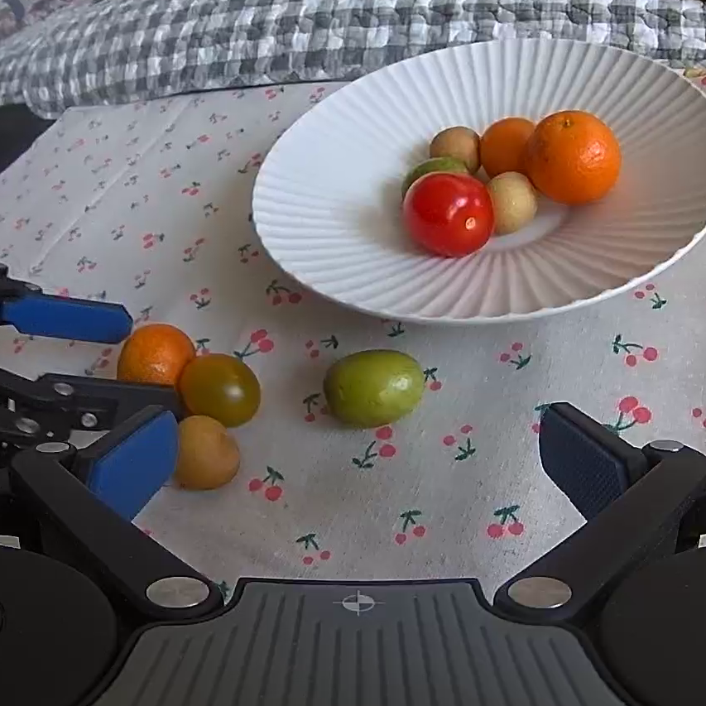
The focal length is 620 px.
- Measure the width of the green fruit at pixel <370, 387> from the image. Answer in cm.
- That'd be about 3.5cm.
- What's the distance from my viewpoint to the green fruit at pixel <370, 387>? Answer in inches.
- The green fruit at pixel <370, 387> sits about 8.2in away.
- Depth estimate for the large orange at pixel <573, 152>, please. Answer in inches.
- 9.4in or so.
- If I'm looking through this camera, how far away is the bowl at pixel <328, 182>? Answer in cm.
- About 29.8cm from the camera.
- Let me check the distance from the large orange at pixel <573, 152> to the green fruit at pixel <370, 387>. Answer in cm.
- About 12.5cm.
